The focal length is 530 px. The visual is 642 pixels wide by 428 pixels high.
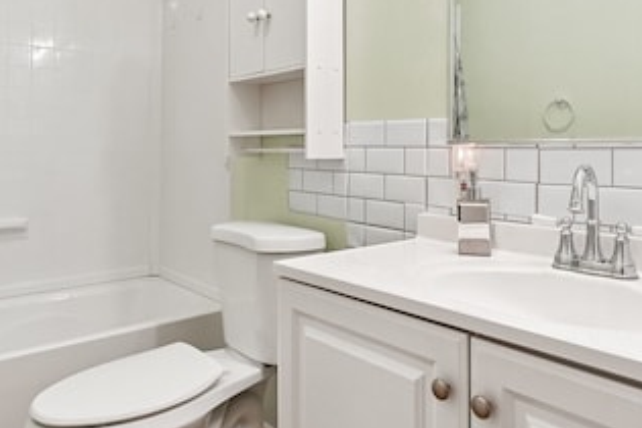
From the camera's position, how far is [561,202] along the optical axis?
109 cm

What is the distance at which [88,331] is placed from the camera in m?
2.39

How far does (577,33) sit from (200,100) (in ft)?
5.46

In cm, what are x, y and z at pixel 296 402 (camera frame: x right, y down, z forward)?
(-5, 36, 107)

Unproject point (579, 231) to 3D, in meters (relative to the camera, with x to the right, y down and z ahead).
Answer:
(0.50, 0.03, 1.01)

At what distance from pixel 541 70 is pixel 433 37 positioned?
31 centimetres

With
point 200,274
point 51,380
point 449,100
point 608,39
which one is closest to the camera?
point 608,39

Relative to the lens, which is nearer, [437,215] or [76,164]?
[437,215]

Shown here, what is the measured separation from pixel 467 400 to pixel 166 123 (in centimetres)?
225

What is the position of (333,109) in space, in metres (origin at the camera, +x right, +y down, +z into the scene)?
(0.04, -0.32, 1.56)

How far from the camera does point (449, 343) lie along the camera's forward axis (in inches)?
30.2

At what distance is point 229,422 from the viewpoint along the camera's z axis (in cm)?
160

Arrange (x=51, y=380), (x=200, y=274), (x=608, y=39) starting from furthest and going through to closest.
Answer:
(x=200, y=274) → (x=51, y=380) → (x=608, y=39)

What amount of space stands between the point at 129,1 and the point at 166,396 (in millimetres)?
2004

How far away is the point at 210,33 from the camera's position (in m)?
2.21

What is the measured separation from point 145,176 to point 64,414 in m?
1.58

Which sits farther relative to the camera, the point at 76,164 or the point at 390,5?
the point at 76,164

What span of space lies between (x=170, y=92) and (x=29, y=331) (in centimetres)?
122

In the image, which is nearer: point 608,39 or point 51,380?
point 608,39

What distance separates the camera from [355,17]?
1512 mm

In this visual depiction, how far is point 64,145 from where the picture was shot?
2461 mm

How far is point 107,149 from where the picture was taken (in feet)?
8.46

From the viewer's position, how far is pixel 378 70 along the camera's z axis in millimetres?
1466
